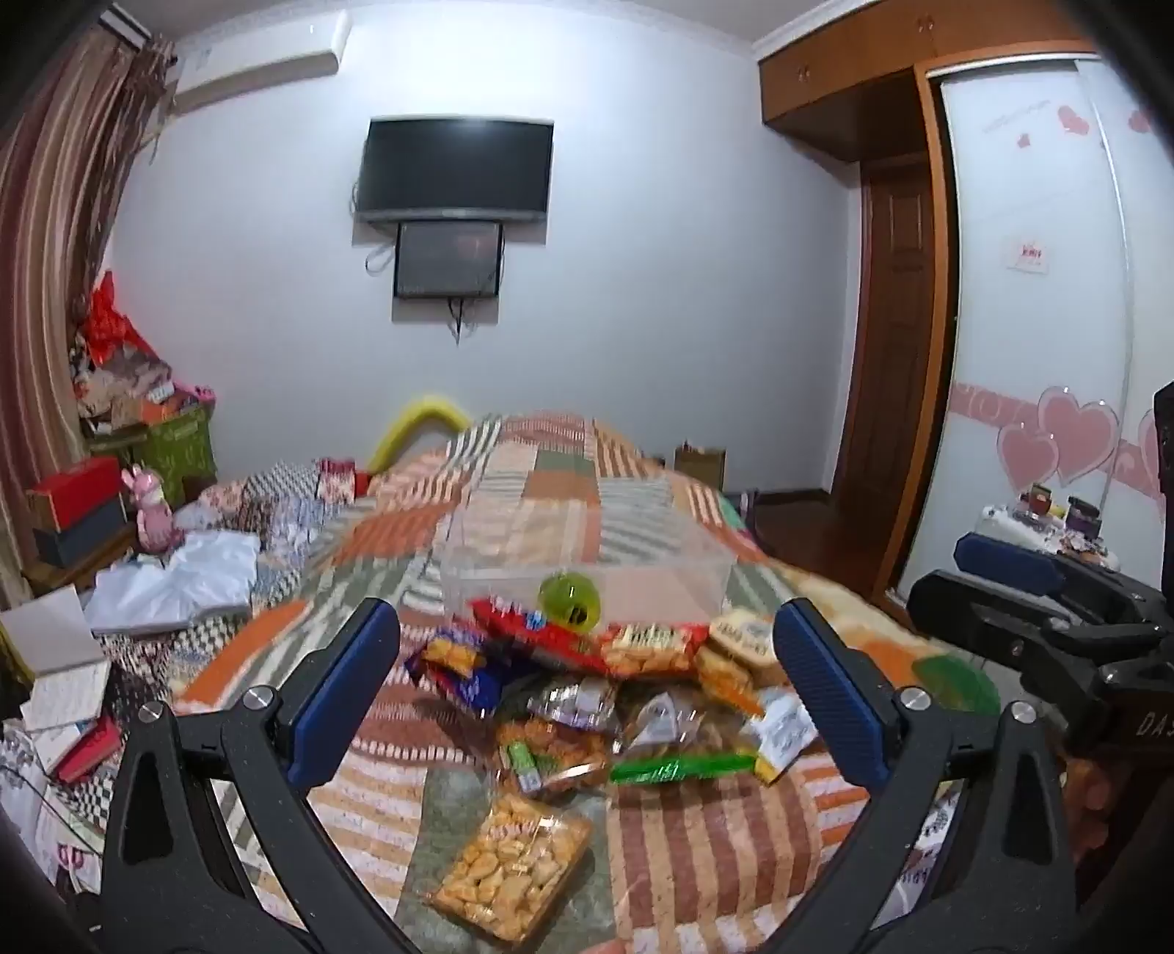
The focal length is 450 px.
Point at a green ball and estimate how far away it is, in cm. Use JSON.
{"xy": [571, 600], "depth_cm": 32.4}
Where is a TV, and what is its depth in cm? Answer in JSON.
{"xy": [456, 169], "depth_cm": 133.5}
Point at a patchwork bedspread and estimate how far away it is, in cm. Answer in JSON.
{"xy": [705, 830], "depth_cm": 18.6}
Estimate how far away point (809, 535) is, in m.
2.06
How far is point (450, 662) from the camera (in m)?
0.25
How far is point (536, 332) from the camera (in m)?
1.70
